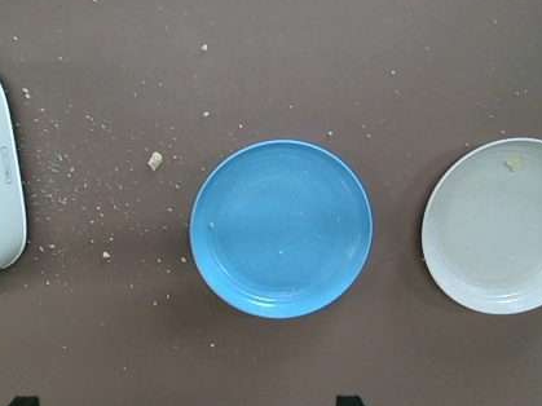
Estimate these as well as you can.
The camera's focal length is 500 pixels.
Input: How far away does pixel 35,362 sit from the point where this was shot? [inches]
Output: Depth: 22.2 in.
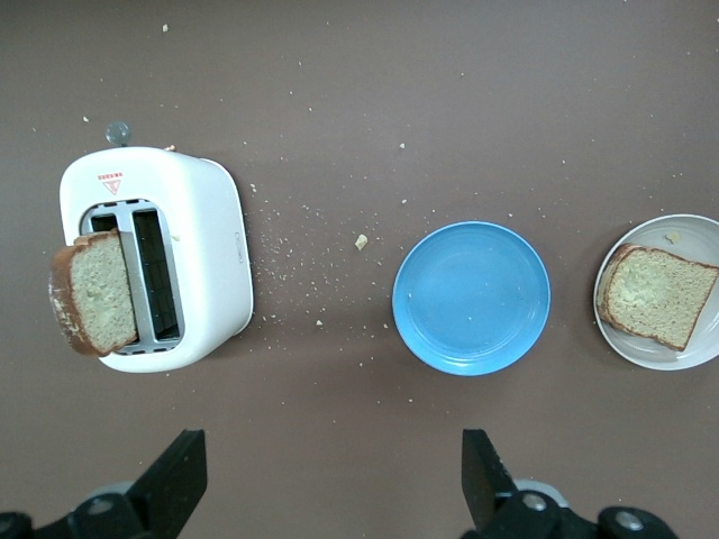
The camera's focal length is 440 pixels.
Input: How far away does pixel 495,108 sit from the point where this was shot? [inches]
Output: Depth: 21.2 in.
